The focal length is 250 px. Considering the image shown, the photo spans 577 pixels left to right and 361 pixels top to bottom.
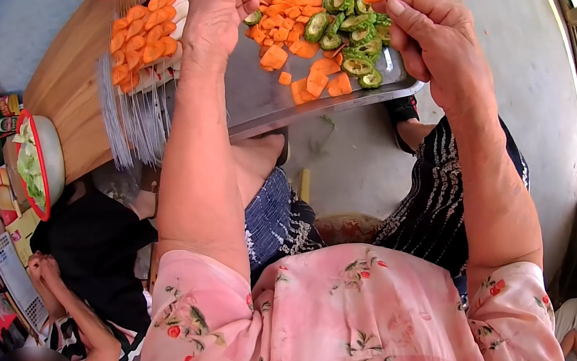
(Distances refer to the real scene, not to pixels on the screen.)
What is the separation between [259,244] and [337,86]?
25.0 centimetres

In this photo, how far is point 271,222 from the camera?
335 mm

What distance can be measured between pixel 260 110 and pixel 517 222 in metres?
0.384

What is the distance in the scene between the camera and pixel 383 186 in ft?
2.298

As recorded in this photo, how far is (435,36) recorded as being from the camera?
13.2 cm

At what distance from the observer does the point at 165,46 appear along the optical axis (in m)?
0.294

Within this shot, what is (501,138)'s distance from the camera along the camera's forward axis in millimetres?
142

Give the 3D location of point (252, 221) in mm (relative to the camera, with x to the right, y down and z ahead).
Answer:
(-46, 50, 303)

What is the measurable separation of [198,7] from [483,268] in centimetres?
40.8

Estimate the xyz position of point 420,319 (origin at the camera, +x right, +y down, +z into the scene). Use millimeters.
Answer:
(120, 135, 184)

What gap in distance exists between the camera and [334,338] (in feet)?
0.665

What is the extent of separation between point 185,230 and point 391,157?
60.6 centimetres

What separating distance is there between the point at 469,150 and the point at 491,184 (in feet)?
0.124

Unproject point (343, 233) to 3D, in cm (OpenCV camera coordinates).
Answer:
(10.0, 9.8, 44.0)

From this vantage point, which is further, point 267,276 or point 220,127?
point 267,276

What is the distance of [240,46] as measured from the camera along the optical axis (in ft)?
1.167

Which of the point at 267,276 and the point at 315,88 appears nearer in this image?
the point at 267,276

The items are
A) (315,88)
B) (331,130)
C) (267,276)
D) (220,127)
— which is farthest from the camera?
(331,130)

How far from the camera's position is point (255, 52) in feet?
1.157

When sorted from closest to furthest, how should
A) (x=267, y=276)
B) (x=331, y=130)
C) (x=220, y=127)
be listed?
(x=220, y=127)
(x=267, y=276)
(x=331, y=130)

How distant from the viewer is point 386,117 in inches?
24.17

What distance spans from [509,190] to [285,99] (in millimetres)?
325

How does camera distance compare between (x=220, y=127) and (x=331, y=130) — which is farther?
(x=331, y=130)
